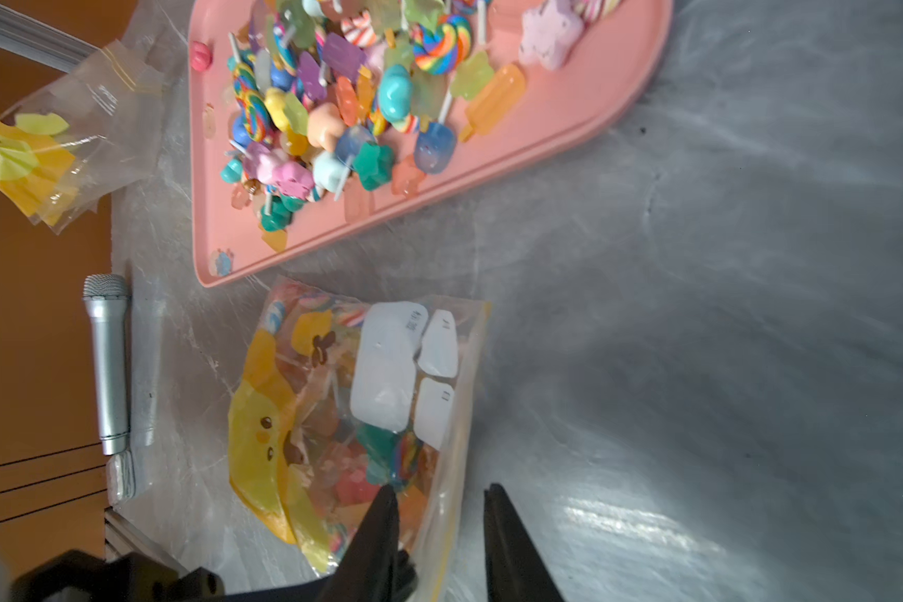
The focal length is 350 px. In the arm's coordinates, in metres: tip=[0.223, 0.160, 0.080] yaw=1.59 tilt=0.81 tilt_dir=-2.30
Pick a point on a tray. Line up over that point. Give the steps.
Tray: at (574, 100)
Spot straight below the gripper: (536, 441)
Error right in the image ≈ 0.018 m
Error up in the image ≈ 0.127 m
Image right, in the arm's axes = (cos(yaw), sin(yaw)) = (cos(1.59), sin(1.59)) = (-0.019, 1.000)
Image up, in the arm's axes = (-sin(yaw), cos(yaw)) = (-1.000, -0.019)
Move = error right · image right + error up · image up = 0.018 · (-0.019, 1.000) + 0.127 · (-1.000, -0.019) = (-0.127, 0.016) m
Goal = tip + move = (0.223, 0.160) + (-0.127, 0.016) = (0.096, 0.176) m
Length of the move = √((-0.127)² + 0.016²) = 0.128 m
Lined up to begin with (within 0.02 m)? 0.128 ≥ 0.02, so no
